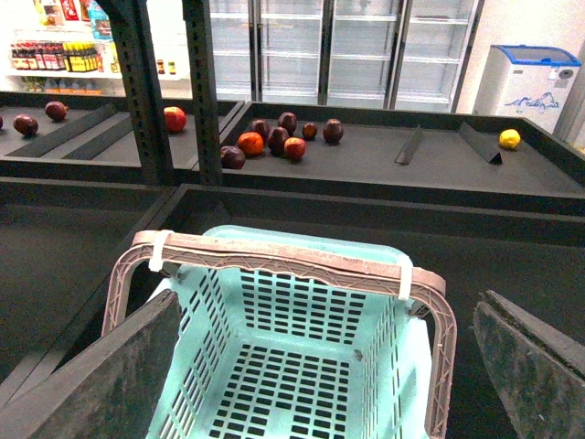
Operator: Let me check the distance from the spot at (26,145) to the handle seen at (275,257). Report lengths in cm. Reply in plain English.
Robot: roughly 134.7 centimetres
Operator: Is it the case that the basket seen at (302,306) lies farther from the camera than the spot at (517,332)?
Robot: Yes
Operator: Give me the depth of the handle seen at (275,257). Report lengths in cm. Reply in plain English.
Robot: About 30.1 centimetres.
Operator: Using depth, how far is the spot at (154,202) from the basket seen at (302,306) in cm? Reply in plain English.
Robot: roughly 54.7 centimetres
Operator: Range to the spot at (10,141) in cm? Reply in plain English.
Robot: 133.9 centimetres or so.
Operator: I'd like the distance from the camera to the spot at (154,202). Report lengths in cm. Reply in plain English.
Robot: Roughly 92.8 centimetres.
